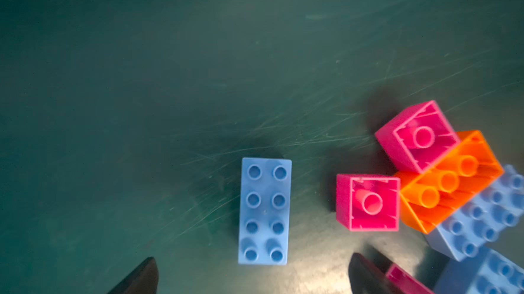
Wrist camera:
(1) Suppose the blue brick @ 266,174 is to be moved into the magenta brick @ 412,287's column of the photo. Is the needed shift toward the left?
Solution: no
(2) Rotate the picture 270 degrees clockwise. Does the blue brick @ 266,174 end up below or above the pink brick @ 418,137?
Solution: below
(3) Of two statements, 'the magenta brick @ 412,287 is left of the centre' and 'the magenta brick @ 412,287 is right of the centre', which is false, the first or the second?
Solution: the first
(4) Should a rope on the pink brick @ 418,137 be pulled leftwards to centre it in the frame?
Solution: yes
